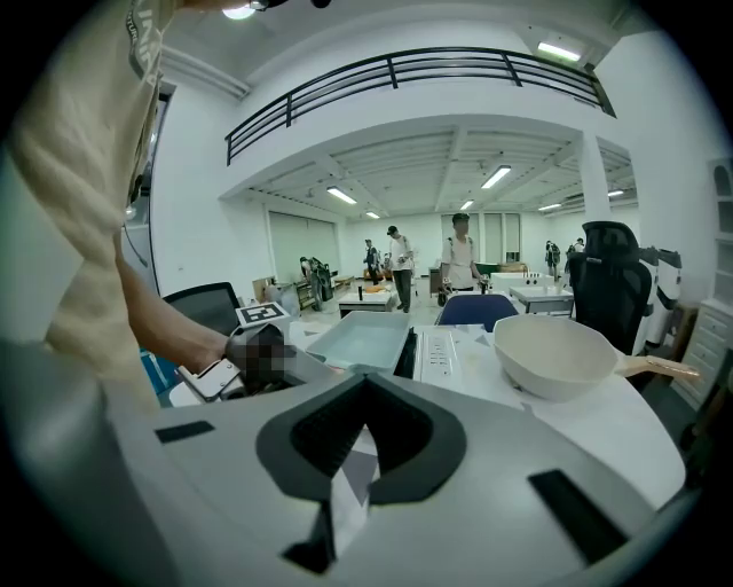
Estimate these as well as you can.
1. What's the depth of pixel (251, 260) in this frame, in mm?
3122 mm.
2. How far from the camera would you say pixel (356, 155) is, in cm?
237.5 cm.
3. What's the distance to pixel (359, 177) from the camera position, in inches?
119.9 in.
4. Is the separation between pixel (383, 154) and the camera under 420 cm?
Yes.
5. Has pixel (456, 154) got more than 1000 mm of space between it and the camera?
Yes.
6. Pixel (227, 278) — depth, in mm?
2632 mm.
